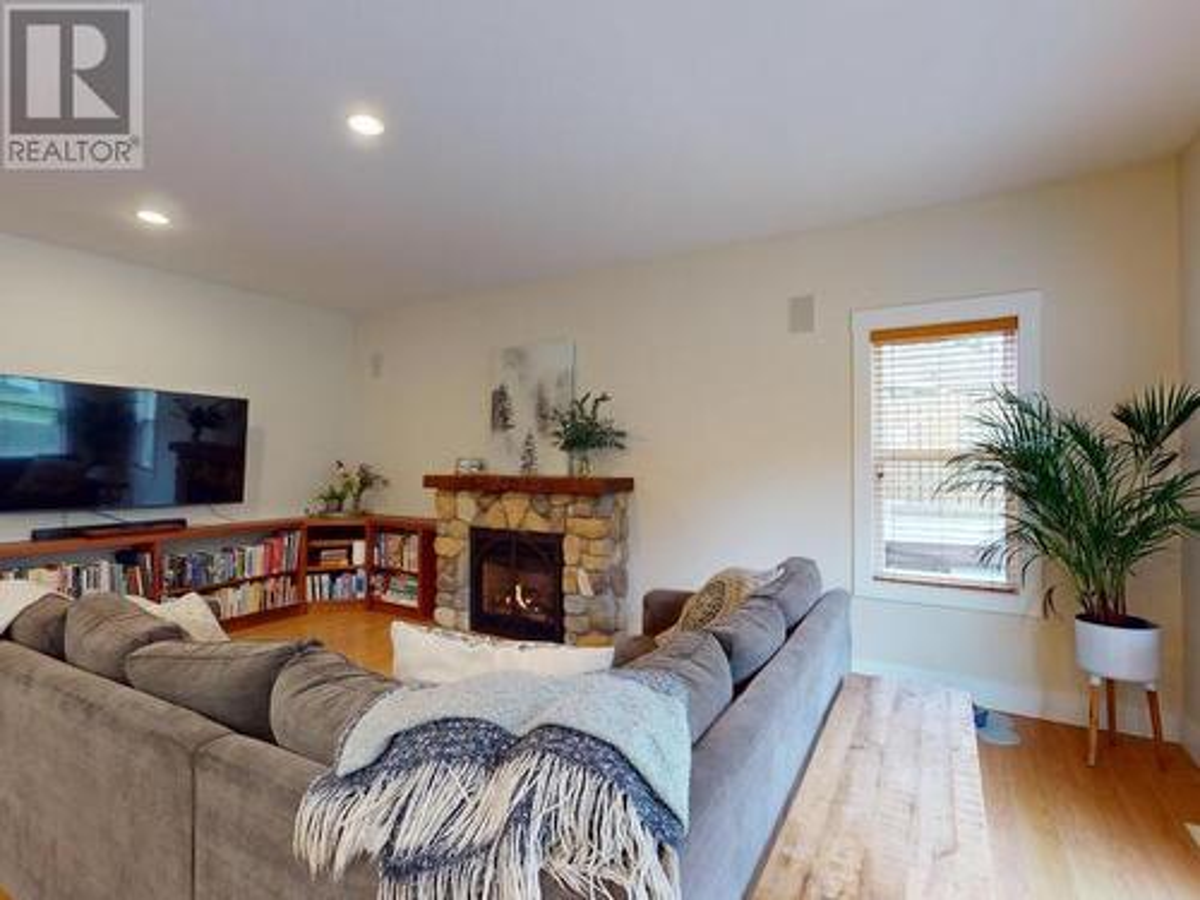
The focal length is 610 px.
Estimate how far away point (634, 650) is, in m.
2.418
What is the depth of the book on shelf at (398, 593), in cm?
494.1
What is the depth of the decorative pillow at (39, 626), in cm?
177.4
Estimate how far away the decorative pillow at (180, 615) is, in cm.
196.4
